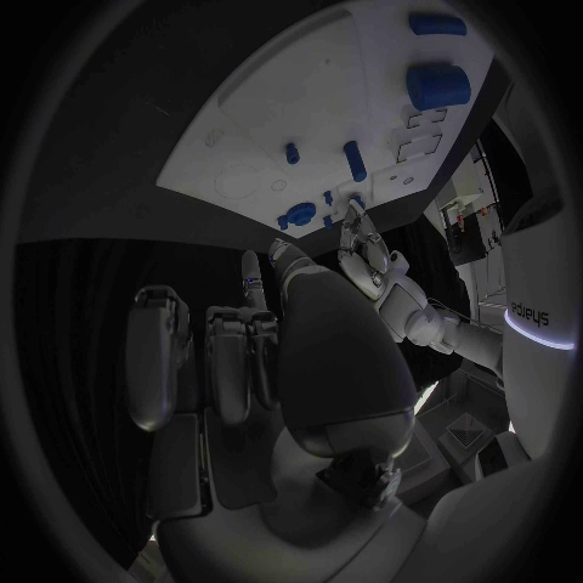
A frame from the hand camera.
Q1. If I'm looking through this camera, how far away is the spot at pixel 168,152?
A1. 11.4 cm

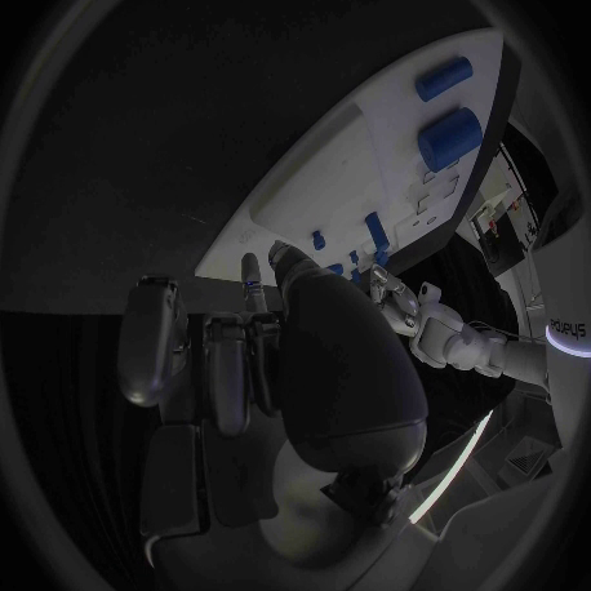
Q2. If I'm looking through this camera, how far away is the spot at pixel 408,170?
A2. 15.4 cm

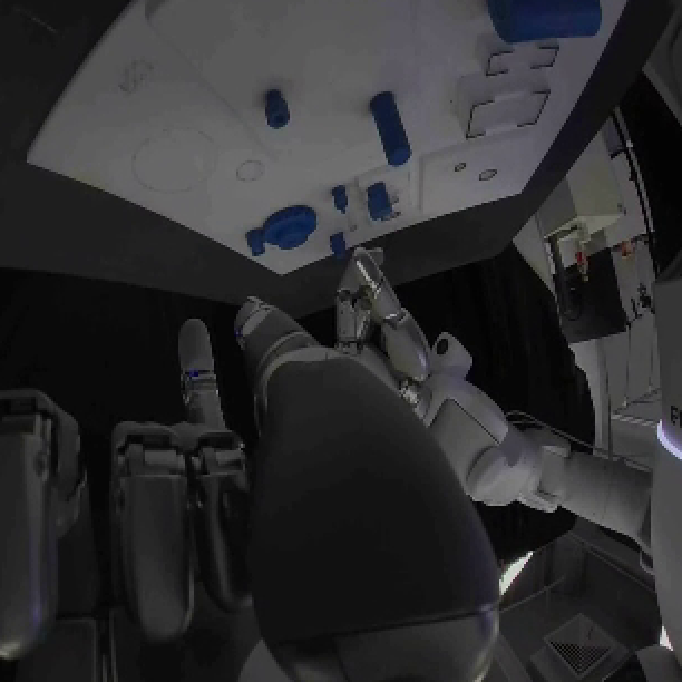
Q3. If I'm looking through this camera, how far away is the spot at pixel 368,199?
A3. 29.2 cm

